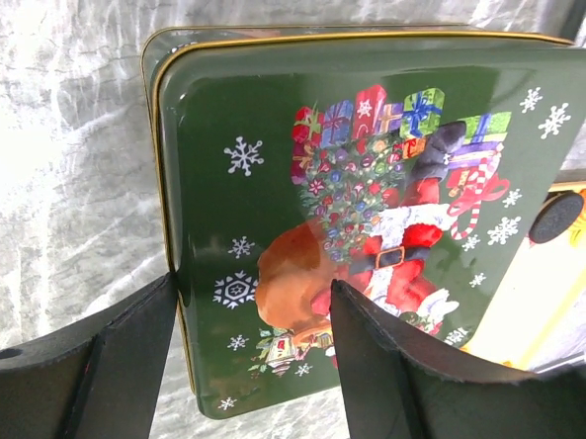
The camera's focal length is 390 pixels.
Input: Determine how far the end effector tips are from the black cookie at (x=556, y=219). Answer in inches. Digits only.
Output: 10.8
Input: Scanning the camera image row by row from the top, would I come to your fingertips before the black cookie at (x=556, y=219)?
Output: no
